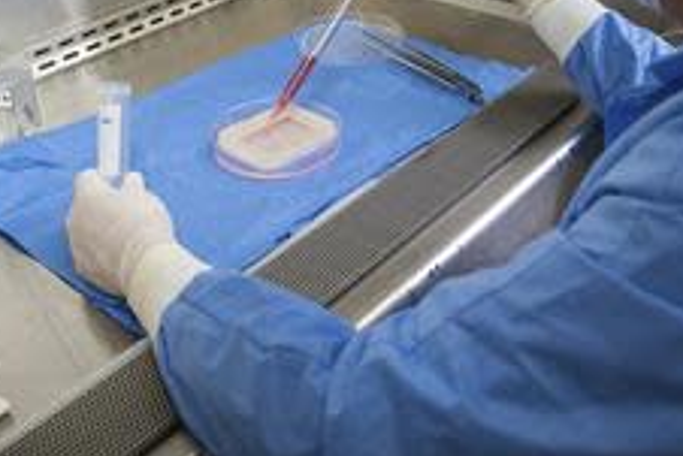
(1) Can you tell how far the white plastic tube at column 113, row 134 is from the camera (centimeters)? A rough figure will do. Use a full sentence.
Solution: The white plastic tube at column 113, row 134 appears at a camera distance of 105 centimeters.
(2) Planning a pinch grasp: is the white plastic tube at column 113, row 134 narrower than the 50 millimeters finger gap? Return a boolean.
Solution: True
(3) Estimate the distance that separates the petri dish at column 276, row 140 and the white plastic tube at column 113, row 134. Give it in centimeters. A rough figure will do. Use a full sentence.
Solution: The petri dish at column 276, row 140 and the white plastic tube at column 113, row 134 sit about 15 centimeters from each other.
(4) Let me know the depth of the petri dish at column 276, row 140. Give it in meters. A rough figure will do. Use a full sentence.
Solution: The petri dish at column 276, row 140 has a depth from the camera of 1.13 meters.
